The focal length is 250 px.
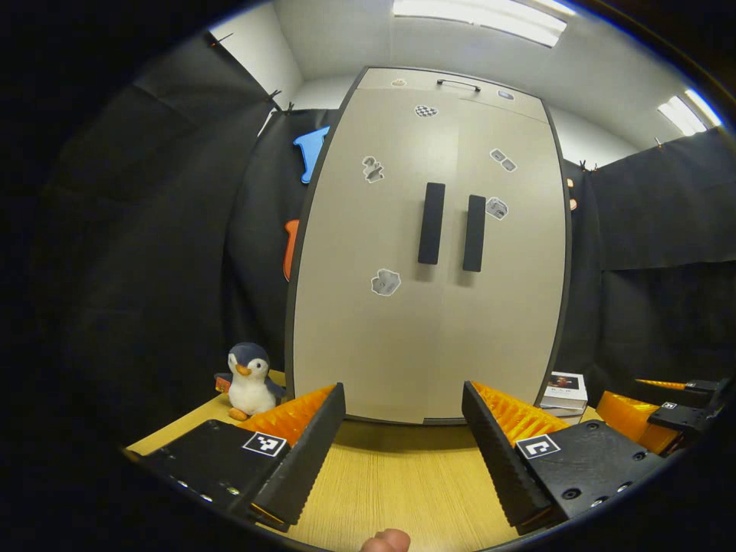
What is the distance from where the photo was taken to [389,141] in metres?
0.41

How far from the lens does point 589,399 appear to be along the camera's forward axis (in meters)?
0.81

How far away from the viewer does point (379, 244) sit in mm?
409

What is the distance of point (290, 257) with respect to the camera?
0.99 meters

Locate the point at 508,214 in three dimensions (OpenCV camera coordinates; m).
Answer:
(0.256, -0.134, 0.388)

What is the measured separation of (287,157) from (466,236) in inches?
42.46

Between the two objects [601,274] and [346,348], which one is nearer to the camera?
[346,348]

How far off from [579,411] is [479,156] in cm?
81.2

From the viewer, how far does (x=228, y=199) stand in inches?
35.03

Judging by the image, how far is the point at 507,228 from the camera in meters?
0.39

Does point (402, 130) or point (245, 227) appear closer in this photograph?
point (402, 130)

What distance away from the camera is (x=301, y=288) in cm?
43.9

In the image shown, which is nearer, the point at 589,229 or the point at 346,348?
the point at 346,348

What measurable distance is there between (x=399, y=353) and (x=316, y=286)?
198 millimetres

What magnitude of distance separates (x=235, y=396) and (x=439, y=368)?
51.8cm

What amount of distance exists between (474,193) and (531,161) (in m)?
0.18

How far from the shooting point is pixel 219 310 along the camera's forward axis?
2.826 ft

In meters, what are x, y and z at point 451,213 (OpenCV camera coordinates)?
(0.142, -0.124, 0.393)

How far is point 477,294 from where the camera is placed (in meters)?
0.40

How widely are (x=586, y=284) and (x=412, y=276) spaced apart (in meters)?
1.17

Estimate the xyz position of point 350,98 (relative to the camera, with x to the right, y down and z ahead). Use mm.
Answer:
(-69, -479, 442)
